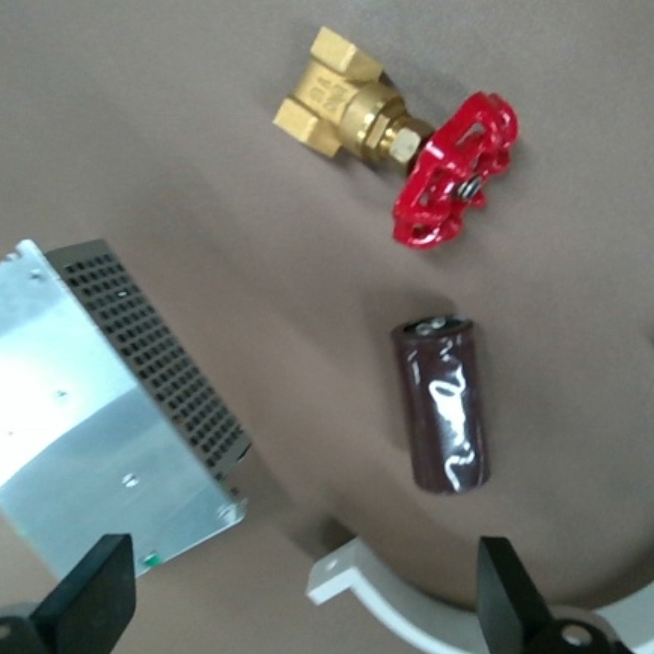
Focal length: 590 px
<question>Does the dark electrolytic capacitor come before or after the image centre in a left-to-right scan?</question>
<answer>after</answer>
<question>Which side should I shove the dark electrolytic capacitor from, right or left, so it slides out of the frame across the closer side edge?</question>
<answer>left</answer>
